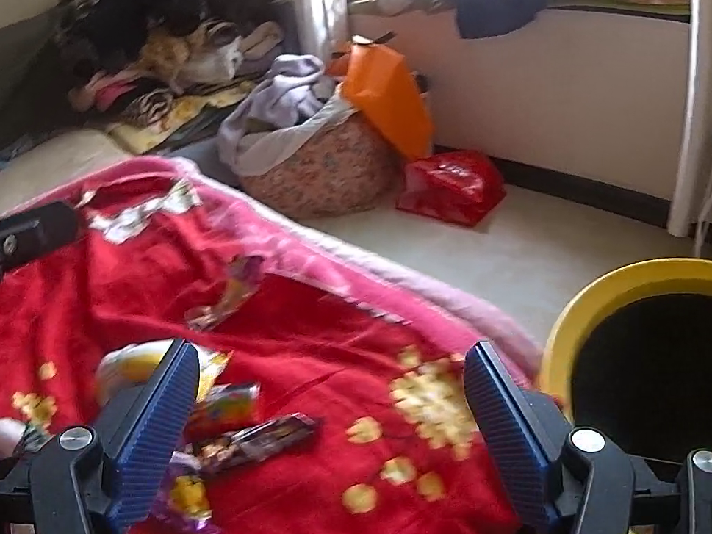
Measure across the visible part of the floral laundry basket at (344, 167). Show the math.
Actual size ≈ 28.6 cm
Edge pixels: (304, 143), (344, 213)
Size in pixels = √((344 - 304)² + (213 - 143)²) = 81 px
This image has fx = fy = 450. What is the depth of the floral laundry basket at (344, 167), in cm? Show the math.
Distance from the camera = focal length × actual size / size in pixels = 450 × 28.6 / 81 = 158.9 cm
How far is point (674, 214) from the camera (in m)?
0.897
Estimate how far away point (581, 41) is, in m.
1.116
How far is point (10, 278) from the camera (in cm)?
46.5
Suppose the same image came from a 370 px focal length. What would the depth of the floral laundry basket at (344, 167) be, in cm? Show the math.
Distance from the camera = focal length × actual size / size in pixels = 370 × 28.6 / 81 = 130.6 cm
